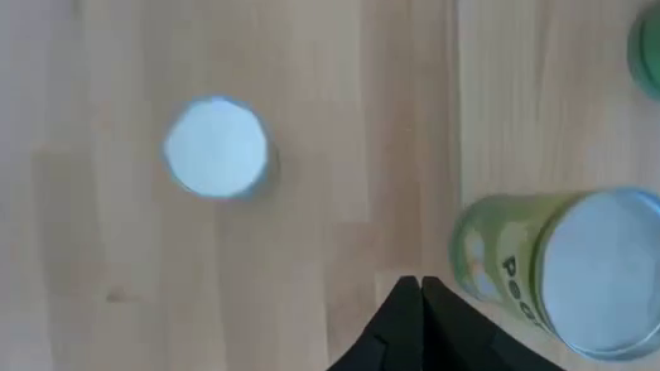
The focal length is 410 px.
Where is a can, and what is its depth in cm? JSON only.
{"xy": [579, 258], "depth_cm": 15.5}
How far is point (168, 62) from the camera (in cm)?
35.4
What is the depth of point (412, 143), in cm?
39.1
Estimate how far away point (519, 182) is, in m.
0.253
